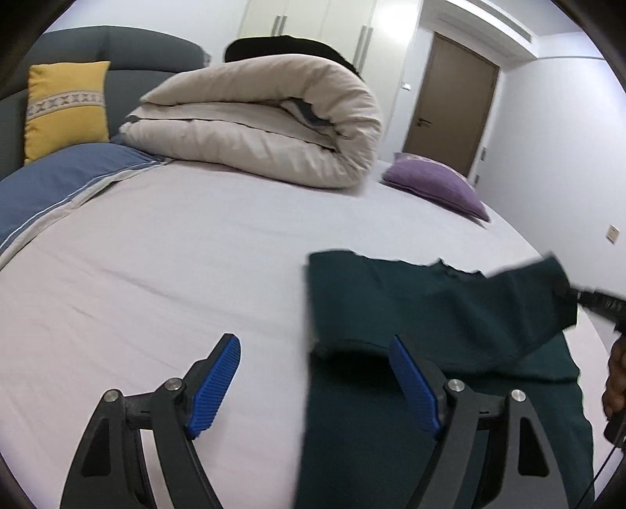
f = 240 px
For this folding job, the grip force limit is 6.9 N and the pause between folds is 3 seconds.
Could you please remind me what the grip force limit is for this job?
The grip force limit is 6.9 N.

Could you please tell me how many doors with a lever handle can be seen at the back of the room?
Just one

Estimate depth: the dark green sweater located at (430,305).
about 28.1 centimeters

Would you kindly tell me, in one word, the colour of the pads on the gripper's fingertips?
Blue

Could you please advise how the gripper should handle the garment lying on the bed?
Pinch the fabric gently by an edge and move it slowly so that it doesn't bunch up.

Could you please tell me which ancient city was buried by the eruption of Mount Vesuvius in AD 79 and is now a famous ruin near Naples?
Pompeii

